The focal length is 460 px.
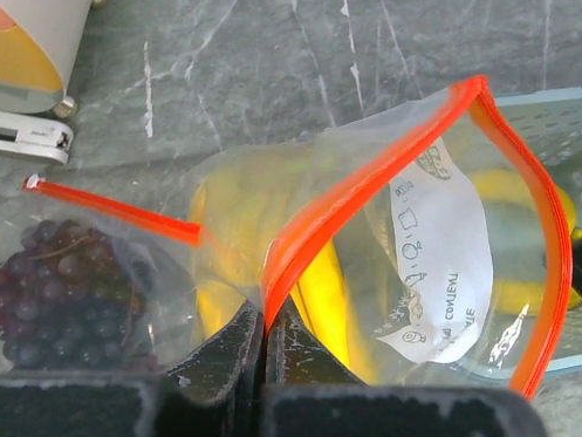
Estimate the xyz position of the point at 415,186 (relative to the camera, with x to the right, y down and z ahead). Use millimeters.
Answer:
(61, -15, 226)

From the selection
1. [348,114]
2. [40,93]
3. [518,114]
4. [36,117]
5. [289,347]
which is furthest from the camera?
[348,114]

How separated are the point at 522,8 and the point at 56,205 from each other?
1.857 feet

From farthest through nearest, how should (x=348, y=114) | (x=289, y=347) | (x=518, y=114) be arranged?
(x=348, y=114)
(x=518, y=114)
(x=289, y=347)

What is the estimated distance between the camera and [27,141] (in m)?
0.433

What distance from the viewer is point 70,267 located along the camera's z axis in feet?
1.254

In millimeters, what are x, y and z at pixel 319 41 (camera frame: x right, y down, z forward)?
(31, -194, 514)

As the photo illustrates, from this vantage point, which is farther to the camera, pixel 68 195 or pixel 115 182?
pixel 115 182

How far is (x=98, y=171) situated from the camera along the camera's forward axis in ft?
1.511

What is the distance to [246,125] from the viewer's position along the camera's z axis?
19.14 inches

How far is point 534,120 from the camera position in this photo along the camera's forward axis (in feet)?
1.211

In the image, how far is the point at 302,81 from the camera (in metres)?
0.503

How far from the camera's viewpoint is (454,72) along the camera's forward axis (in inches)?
20.64

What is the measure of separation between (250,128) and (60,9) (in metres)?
0.199

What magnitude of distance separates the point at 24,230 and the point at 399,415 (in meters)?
0.463

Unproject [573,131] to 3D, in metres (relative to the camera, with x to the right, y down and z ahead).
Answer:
(0.252, -0.077, 0.409)

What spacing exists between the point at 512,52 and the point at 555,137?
170 millimetres

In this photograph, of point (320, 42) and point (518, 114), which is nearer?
point (518, 114)

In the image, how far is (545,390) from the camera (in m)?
0.463

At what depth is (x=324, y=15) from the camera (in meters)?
0.521

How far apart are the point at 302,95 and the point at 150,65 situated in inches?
6.42

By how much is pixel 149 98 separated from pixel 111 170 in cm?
8.4

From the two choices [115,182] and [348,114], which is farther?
[348,114]
